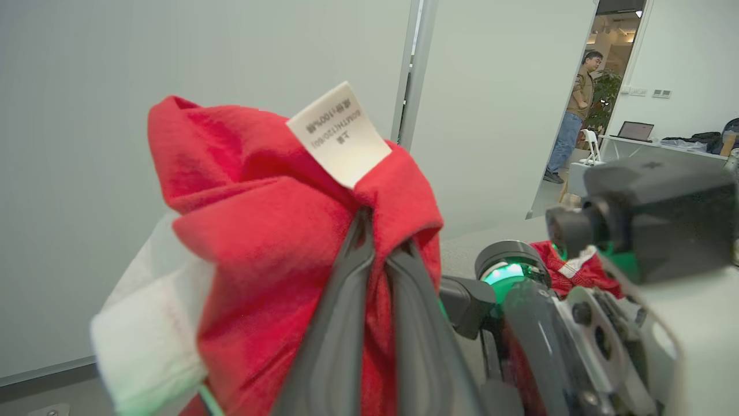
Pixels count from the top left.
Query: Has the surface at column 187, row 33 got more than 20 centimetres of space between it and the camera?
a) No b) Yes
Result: b) Yes
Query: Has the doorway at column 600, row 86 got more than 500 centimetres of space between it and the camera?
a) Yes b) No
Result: b) No
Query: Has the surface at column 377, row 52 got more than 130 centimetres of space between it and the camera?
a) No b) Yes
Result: a) No
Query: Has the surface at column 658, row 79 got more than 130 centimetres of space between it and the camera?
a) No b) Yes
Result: b) Yes
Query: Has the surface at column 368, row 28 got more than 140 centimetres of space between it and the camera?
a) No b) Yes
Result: a) No
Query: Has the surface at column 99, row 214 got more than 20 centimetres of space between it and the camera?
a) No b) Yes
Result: b) Yes
